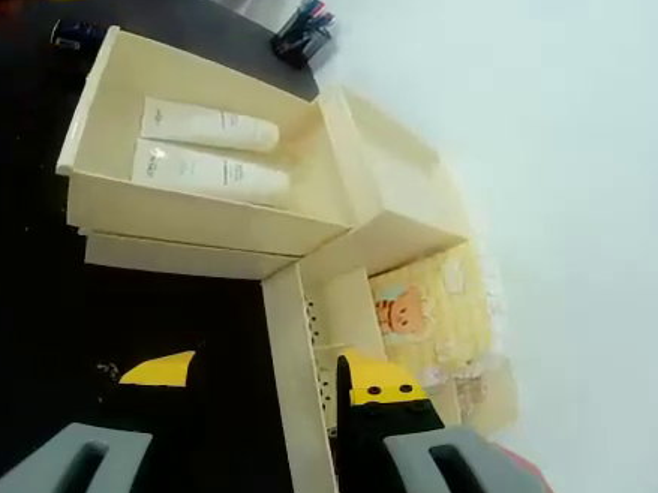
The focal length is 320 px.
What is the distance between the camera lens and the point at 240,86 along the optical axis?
220 mm

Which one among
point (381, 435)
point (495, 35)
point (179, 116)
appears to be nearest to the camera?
point (381, 435)

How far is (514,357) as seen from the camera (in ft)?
1.000

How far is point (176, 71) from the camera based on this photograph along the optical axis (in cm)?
18.5

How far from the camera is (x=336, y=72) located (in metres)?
0.564

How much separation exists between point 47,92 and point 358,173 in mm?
297

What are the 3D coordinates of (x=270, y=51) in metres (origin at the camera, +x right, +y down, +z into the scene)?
(-0.103, -0.380, 0.530)

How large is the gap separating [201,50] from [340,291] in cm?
39.1

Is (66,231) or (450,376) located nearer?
(66,231)

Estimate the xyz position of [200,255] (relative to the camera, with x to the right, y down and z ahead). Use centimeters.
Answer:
(-8.9, 0.7, 20.9)

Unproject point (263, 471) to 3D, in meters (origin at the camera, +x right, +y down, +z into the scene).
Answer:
(-0.044, 0.189, 0.212)

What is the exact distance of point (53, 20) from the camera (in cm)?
19.5

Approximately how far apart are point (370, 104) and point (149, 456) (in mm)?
309

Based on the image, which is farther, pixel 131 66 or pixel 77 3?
pixel 77 3

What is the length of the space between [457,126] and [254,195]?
312mm

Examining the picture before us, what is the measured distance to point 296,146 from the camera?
0.933ft

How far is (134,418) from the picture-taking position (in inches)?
2.47

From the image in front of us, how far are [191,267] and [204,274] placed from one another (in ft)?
0.068

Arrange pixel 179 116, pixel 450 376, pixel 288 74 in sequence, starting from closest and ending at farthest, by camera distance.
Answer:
pixel 179 116 → pixel 450 376 → pixel 288 74

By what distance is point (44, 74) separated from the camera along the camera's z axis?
18.1cm

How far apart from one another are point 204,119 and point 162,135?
0.038 meters

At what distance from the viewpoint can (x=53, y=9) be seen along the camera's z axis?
19.6cm

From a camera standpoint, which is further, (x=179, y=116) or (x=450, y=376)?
(x=450, y=376)
